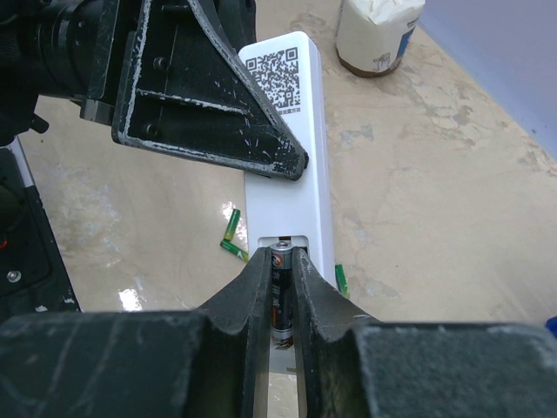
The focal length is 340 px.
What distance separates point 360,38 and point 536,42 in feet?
0.906

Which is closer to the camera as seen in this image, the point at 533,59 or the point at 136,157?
the point at 136,157

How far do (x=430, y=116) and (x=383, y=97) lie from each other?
82 mm

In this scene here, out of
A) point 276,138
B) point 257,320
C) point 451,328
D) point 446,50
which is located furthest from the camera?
point 446,50

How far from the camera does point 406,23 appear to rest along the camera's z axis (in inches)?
19.48

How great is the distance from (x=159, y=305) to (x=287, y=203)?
1.028 feet

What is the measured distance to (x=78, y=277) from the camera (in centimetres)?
40.4

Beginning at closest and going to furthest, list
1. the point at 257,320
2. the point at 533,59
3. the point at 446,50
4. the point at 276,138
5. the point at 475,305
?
the point at 257,320 < the point at 276,138 < the point at 475,305 < the point at 533,59 < the point at 446,50

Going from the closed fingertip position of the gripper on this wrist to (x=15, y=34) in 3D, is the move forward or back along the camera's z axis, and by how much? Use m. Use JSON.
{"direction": "forward", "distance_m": 0.037}

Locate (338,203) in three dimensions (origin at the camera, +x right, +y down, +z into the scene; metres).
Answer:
(0.074, -0.015, 0.475)

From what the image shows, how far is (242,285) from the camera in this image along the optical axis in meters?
0.099

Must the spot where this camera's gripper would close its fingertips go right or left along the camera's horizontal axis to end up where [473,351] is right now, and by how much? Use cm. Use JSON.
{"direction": "right", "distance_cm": 1.9}

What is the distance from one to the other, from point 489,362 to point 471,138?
60.2 cm

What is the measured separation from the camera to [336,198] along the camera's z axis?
0.479 meters

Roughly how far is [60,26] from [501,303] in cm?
51.8

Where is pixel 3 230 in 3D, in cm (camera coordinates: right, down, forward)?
(-33.2, 1.9, 39.8)

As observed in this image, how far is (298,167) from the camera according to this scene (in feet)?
0.451

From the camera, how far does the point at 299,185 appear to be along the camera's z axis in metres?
0.144

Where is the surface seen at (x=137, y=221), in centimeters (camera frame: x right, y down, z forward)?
(-19.1, 0.9, 43.9)

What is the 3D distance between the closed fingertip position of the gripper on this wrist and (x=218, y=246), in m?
0.298

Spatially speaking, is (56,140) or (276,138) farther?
(56,140)

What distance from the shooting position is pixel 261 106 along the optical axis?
5.52 inches

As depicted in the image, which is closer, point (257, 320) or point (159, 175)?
point (257, 320)

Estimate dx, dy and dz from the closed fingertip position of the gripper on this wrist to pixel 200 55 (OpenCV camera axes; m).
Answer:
(-0.036, -0.089, 0.002)

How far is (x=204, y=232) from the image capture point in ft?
1.446

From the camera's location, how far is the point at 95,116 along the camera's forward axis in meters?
0.146

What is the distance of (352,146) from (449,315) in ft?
0.878
